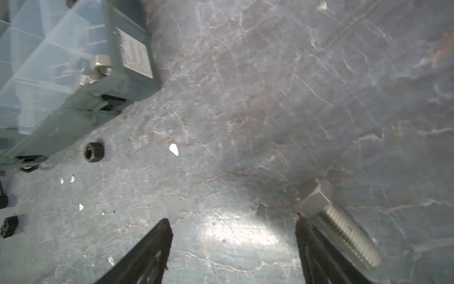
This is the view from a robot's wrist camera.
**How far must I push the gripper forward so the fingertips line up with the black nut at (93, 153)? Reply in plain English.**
The axial distance from the jaws to the black nut at (93, 153) is 10.4 centimeters.

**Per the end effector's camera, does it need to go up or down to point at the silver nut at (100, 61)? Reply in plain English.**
In my own camera frame, to point at the silver nut at (100, 61) I have to go up.

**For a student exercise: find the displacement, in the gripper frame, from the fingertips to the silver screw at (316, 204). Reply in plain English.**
Expressed in the hand's own frame, the displacement to the silver screw at (316, 204) is 5.2 centimeters right, 0.9 centimeters up and 0.8 centimeters forward.

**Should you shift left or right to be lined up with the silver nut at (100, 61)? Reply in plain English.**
Relative to the end effector, the silver nut at (100, 61) falls on the left.

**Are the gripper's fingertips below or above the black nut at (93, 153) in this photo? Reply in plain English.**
In the photo, the gripper's fingertips are below the black nut at (93, 153).

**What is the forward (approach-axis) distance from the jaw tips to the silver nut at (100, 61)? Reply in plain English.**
Measured along the approach axis, the fingertips are short of the silver nut at (100, 61) by 12.7 centimeters.

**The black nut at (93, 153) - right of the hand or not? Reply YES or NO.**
NO

